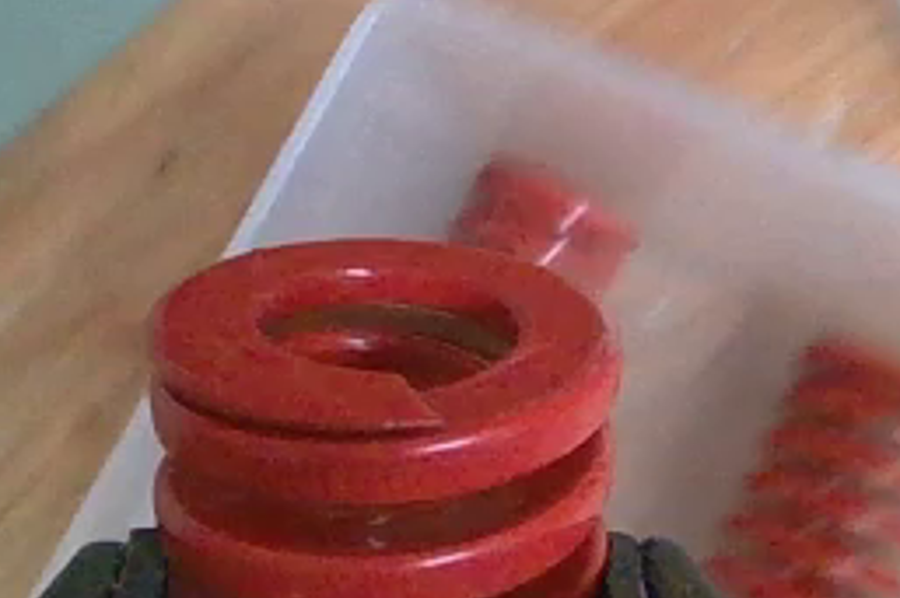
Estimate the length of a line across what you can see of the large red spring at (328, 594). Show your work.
Physical span ~ 2.5 cm
Endpoints: (169, 594), (593, 594)
Apparent span = 593 - 169 = 424 px
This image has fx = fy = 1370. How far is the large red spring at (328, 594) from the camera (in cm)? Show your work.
Distance = focal length * physical span / apparent span = 1370 * 2.5 / 424 = 8.1 cm
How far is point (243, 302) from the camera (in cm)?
8.8
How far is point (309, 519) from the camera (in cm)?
7.5
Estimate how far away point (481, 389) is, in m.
0.078
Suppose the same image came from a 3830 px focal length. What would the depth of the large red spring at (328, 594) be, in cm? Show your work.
Distance = focal length * physical span / apparent span = 3830 * 2.5 / 424 = 22.6 cm
